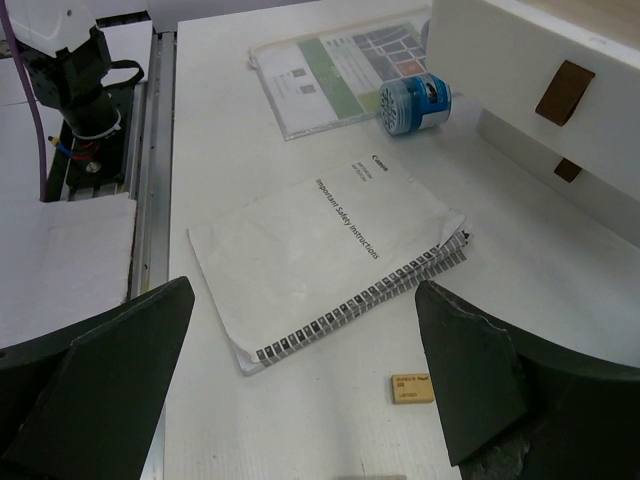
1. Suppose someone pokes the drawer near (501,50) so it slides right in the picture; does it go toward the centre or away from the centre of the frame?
Away from the centre.
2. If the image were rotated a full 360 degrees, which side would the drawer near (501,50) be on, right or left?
Right.
